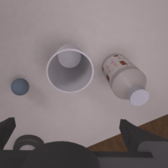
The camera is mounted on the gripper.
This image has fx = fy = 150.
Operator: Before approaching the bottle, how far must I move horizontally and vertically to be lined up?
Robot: right: 9.0 centimetres; up: 0.5 centimetres
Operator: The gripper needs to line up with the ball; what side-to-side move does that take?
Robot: left: 11.6 centimetres
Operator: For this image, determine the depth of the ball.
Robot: 32.5 centimetres
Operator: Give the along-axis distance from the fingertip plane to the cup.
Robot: 19.6 centimetres
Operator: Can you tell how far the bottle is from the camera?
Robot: 25.0 centimetres
